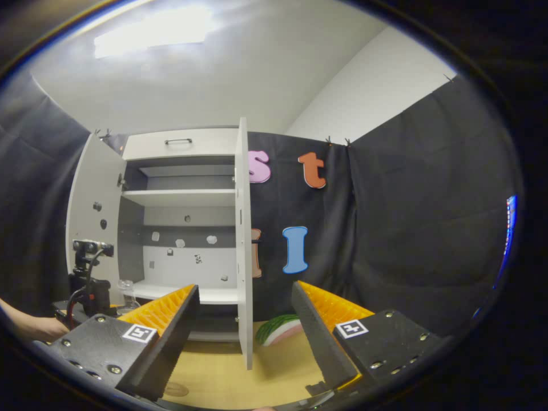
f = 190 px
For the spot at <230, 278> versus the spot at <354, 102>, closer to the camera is the spot at <230, 278>.
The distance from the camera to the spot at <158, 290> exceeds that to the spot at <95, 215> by 22 centimeters.
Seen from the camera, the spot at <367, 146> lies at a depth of 118 centimeters.
